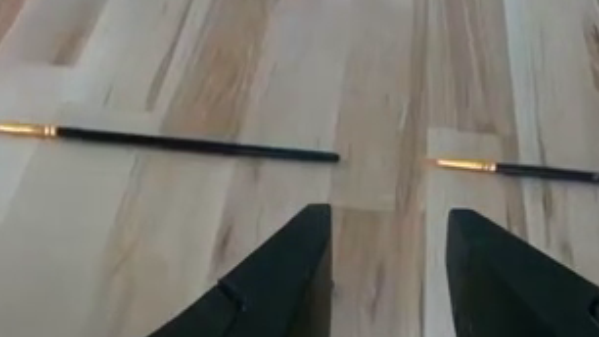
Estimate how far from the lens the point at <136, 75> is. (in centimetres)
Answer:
Roughly 32.2 cm
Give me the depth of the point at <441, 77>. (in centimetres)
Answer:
Roughly 32.4 cm
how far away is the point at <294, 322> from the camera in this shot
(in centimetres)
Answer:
Roughly 6.8 cm
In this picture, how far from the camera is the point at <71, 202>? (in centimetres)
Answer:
Roughly 27.9 cm
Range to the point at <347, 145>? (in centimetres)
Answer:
Roughly 29.8 cm
